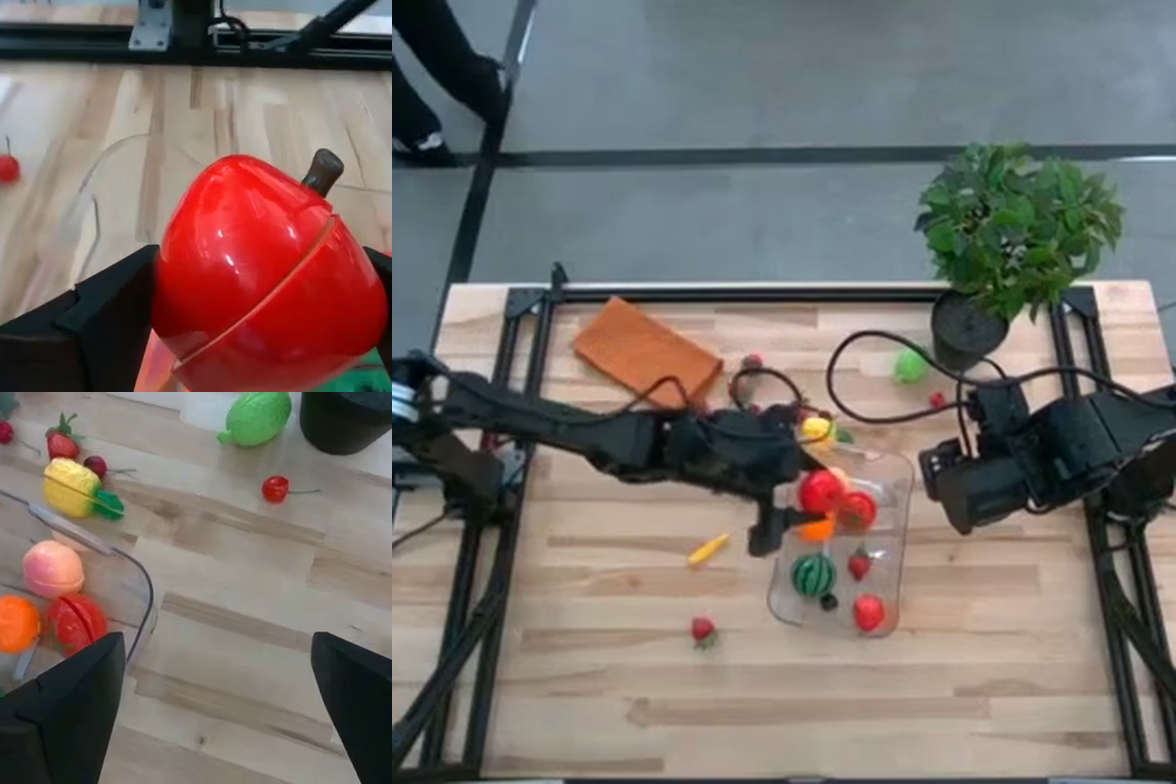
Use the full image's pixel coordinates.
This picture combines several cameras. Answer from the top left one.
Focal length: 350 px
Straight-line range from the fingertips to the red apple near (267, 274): 4 centimeters.
